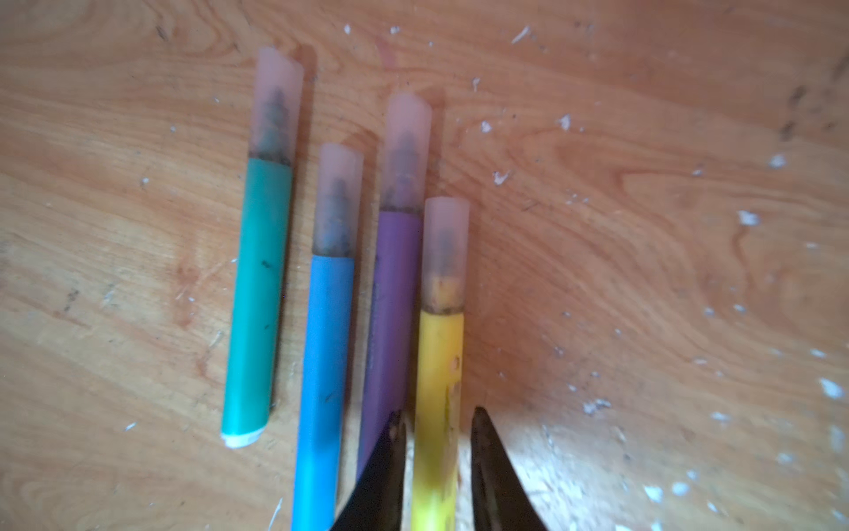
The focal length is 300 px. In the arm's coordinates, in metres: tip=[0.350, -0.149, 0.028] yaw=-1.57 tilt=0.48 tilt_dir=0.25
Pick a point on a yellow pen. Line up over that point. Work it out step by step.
Yellow pen: pixel (446, 211)
Going straight down, the gripper lands at: (430, 420)
Gap right in the picture ~ 0.005 m
Gap up in the picture ~ 0.065 m
Picture right, in the arm's axes = (cos(yaw), sin(yaw)) = (cos(-1.57), sin(-1.57)) = (0.001, -1.000)
Picture up, in the arm's axes = (-sin(yaw), cos(yaw)) = (1.000, 0.001)
Move = gap right * picture right + gap up * picture up = 0.005 * (0.001, -1.000) + 0.065 * (1.000, 0.001) = (0.065, -0.005) m
Target = tip + move = (0.350, -0.149) + (0.065, -0.005) = (0.415, -0.154) m
Distance to move = sqrt(0.065**2 + (-0.005)**2) = 0.065 m
Already lined up (within 0.02 m)? 0.065 >= 0.02, so no
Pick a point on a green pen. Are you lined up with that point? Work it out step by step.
Green pen: pixel (278, 83)
Going straight down, the gripper lands at: (430, 420)
Gap right in the picture ~ -0.056 m
Gap up in the picture ~ 0.109 m
Picture right, in the arm's axes = (cos(yaw), sin(yaw)) = (cos(-1.57), sin(-1.57)) = (0.001, -1.000)
Picture up, in the arm's axes = (-sin(yaw), cos(yaw)) = (1.000, 0.001)
Move = gap right * picture right + gap up * picture up = -0.056 * (0.001, -1.000) + 0.109 * (1.000, 0.001) = (0.109, 0.056) m
Target = tip + move = (0.350, -0.149) + (0.109, 0.056) = (0.459, -0.093) m
Distance to move = sqrt(0.109**2 + 0.056**2) = 0.123 m
Lined up (within 0.02 m)? 0.123 >= 0.02, so no
